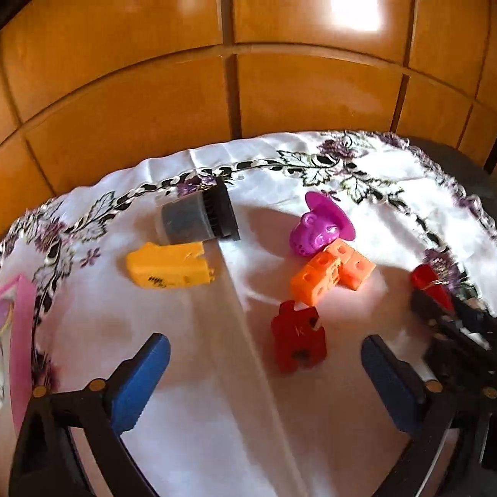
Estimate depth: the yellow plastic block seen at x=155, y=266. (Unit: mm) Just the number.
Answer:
160
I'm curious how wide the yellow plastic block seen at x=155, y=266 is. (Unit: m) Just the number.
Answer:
0.032
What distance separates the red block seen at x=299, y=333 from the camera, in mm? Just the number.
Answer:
143
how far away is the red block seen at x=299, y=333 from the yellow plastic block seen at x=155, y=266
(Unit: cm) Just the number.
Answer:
11.3
